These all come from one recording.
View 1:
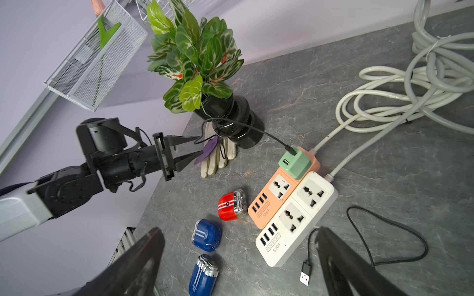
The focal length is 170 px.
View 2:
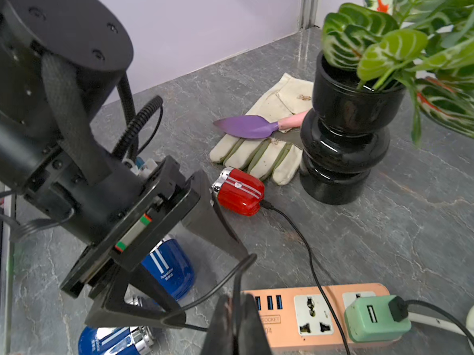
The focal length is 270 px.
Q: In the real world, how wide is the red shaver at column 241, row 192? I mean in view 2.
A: 0.067 m
